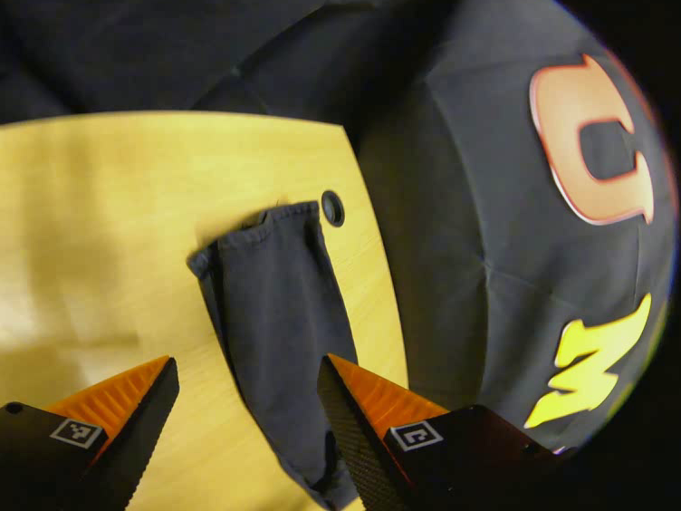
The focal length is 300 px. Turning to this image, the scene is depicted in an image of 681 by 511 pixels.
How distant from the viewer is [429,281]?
52.6cm

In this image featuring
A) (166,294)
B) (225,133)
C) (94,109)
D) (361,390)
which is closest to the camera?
(361,390)

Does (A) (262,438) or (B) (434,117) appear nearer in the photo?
(A) (262,438)

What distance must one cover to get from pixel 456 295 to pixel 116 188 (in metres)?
0.529

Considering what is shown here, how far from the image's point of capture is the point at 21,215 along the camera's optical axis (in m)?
0.107

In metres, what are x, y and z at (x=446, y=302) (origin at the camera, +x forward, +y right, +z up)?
(0.514, 0.204, -0.097)

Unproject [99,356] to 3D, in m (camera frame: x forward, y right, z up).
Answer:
(0.154, -0.179, -0.095)

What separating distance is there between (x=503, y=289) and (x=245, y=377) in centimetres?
42.7

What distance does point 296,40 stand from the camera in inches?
16.09

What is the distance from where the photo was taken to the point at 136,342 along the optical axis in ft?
0.605

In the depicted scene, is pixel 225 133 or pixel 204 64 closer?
pixel 225 133

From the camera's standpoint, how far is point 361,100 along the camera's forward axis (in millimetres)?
474

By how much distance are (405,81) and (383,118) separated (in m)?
0.089

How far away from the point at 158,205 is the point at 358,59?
1.551 ft

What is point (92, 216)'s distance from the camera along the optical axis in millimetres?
160

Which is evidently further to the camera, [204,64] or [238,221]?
[204,64]

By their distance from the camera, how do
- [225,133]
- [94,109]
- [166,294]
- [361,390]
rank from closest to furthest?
[361,390] < [166,294] < [225,133] < [94,109]

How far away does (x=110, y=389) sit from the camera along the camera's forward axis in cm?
7.8

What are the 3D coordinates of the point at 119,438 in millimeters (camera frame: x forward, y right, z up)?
(53, -61, -68)

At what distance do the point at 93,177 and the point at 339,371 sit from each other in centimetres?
23.7

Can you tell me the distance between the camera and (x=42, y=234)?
0.123 m

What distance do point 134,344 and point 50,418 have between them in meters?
0.164

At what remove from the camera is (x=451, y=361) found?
0.546 metres
